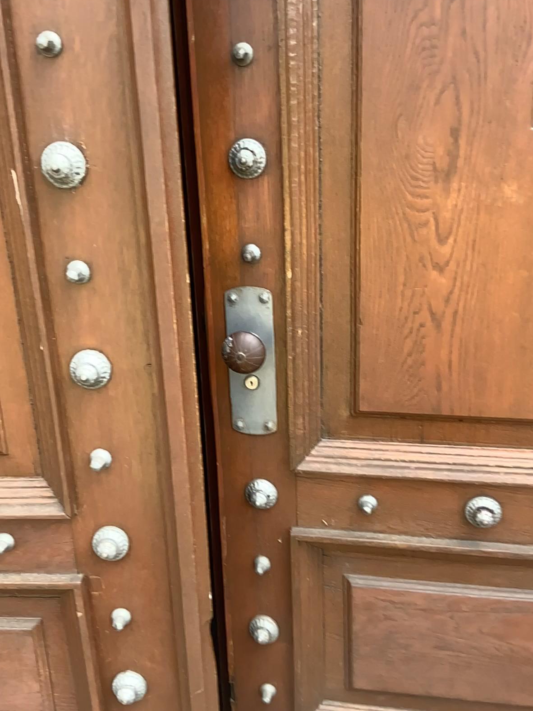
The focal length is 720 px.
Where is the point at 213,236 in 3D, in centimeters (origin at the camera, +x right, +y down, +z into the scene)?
(-9, -20, 119)

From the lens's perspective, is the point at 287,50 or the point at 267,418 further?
the point at 267,418

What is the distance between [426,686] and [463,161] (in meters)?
1.00

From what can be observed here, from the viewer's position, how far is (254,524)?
1.37 m

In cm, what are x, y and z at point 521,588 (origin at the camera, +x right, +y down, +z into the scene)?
(46, 42, 131)

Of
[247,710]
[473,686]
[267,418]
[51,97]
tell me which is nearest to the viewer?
[51,97]

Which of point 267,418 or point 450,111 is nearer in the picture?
point 450,111

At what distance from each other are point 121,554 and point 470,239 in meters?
0.77

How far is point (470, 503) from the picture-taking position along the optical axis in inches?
49.7

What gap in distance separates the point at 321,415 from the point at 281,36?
2.06 ft

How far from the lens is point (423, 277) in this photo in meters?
1.16

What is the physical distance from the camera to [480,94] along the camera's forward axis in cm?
105

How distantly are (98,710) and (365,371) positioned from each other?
2.58ft

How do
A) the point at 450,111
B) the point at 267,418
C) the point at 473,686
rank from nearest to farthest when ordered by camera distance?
the point at 450,111
the point at 267,418
the point at 473,686

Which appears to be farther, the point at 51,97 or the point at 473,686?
the point at 473,686

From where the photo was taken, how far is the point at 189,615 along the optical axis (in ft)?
4.06

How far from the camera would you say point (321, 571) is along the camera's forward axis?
4.56ft

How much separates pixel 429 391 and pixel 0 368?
0.70m

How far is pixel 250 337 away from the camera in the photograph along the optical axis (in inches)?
48.1

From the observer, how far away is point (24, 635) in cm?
131

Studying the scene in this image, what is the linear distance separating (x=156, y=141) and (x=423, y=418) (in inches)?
25.6

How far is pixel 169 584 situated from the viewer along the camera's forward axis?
1.22 m

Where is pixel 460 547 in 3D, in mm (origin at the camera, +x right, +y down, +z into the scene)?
(351, 347, 1304)
